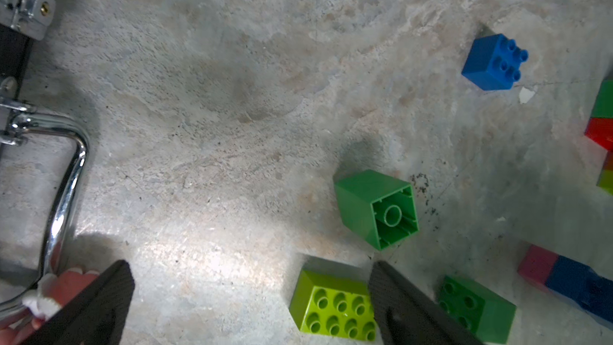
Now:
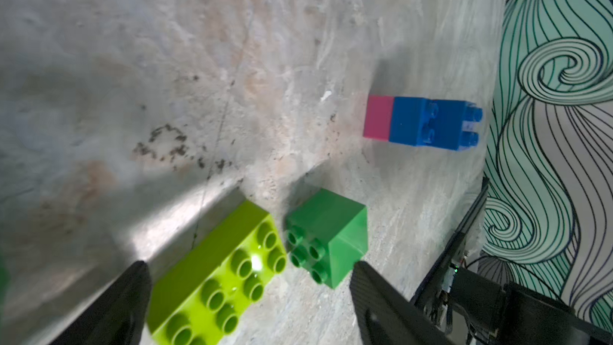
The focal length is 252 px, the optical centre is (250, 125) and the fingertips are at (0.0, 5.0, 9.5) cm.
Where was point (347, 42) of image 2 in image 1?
[528, 197]
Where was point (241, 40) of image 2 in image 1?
[469, 158]
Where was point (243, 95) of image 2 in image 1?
[458, 184]
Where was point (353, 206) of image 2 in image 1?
[503, 299]
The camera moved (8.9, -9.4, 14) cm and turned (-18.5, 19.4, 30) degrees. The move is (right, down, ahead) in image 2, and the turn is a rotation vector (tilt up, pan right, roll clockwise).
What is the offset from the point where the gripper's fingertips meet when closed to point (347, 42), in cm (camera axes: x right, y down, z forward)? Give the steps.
Same point in image 1: (528, 197)
Lens distortion: small, but non-square pixels can throw off triangulation
Depth ≈ 17.2 cm
Right of the camera ≈ 6.6 cm
Down from the camera ≈ -5.3 cm
Offset = (right, down, depth) − fingertips = (6.6, -5.3, 17.2) − (0.0, 5.0, 9.5) = (6.6, -10.3, 7.7) cm
Between the fingers? no
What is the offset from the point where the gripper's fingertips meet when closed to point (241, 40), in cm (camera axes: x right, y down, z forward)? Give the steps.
Same point in image 1: (469, 158)
Lens distortion: small
Without the rotation = (469, 158) rotated by (18.5, -19.4, -30) degrees = (332, 0)
Shift in x = 332 − 241 = 91 px
Pixels from centre = 332 − 250 = 82 px
Depth = (focal length × move right − pixels from centre × move ahead) / shift = (252 × 8.9 − 82 × 14) / 91 = (2242.8 − 1148) / 91 = 1094.8 / 91 = 12.0 cm
Right of the camera ≈ -0.5 cm
Down from the camera ≈ -3.8 cm
Offset = (right, down, depth) − fingertips = (-0.5, -3.8, 12.0) − (0.0, 5.0, 9.5) = (-0.5, -8.8, 2.5) cm
Between the fingers? no
